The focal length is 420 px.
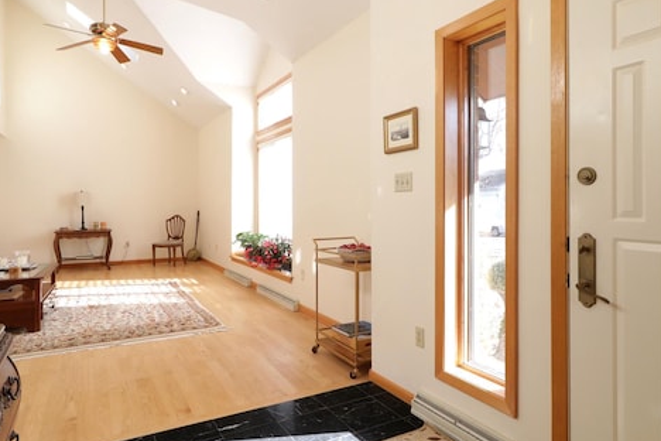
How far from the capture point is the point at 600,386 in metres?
1.62

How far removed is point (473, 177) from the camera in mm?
2301

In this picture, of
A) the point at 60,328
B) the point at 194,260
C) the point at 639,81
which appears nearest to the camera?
the point at 639,81

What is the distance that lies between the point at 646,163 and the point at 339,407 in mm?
1926

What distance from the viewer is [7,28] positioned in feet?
21.8

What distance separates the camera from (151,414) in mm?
2389

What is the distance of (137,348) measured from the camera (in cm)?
346

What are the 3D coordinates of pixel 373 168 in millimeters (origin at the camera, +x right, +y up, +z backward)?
(280, 342, -2801)

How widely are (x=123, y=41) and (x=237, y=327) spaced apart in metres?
3.15

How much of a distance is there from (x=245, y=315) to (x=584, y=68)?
3.75 meters

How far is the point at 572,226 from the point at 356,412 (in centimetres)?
153

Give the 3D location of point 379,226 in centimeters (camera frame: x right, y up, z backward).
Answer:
(31, -4, -277)

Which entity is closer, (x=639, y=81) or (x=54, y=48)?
(x=639, y=81)

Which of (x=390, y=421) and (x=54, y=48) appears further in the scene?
(x=54, y=48)

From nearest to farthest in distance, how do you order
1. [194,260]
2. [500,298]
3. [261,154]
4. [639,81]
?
1. [639,81]
2. [500,298]
3. [261,154]
4. [194,260]

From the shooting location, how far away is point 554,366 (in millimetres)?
1760

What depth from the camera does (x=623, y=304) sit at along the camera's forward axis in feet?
5.12

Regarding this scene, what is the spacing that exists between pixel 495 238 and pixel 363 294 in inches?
62.7

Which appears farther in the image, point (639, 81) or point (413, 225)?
point (413, 225)

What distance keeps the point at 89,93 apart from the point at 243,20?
15.5ft

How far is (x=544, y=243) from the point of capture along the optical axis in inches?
70.9

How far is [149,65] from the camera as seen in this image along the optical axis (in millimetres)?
6381

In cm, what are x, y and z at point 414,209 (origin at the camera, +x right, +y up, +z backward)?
(48, 6, -247)
